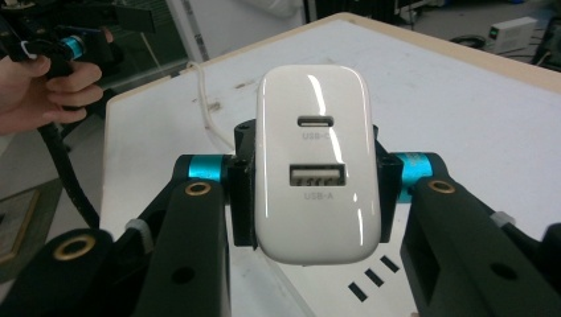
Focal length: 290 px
> Compared to 5 cm, is the charger at column 319, row 173 wider?
no
> The charger at column 319, row 173 — how long is it, in cm? Reply in plain English.
At full length, the charger at column 319, row 173 measures close to 6.0 cm.
> Find the depth of the charger at column 319, row 173. (in cm) Reply in plain English.
The camera sees the charger at column 319, row 173 at a depth of 8.5 cm.
